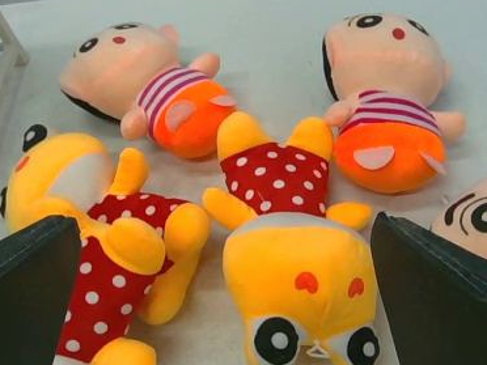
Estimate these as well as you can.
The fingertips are 26.9 centimeters off the table.
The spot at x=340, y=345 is 4.8 centimeters above the table.
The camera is 40.0 centimeters above the table.
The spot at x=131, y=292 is 8.5 centimeters above the table.
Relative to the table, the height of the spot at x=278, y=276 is 8.6 centimeters.
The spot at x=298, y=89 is 0.0 centimeters above the table.
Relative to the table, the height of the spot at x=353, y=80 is 6.9 centimeters.
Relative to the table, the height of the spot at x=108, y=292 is 9.2 centimeters.
